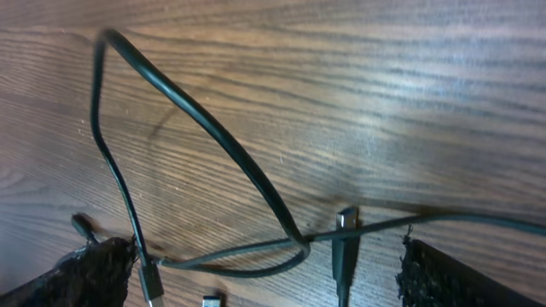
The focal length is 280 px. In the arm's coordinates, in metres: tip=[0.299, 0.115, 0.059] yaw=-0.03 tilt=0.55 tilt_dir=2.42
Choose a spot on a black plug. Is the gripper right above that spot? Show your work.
Black plug: at (345, 246)
Going straight down, the gripper lands at: (324, 204)
Gap right in the image ≈ 0.016 m
Gap up in the image ≈ -0.018 m
Image right, in the arm's axes = (cos(yaw), sin(yaw)) = (cos(-0.03), sin(-0.03)) = (1.000, -0.030)
Image up, in the arm's axes = (-sin(yaw), cos(yaw)) = (0.030, 1.000)
Move = gap right × image right + gap up × image up = 0.016 × (1.000, -0.030) + (-0.018) × (0.030, 1.000) = (0.015, -0.018) m
Target = tip + move = (0.299, 0.115) + (0.015, -0.018) = (0.314, 0.097) m
Distance to move = √(0.015² + (-0.018)²) = 0.023 m
Lined up (within 0.02 m)? 0.023 ≥ 0.02, so no
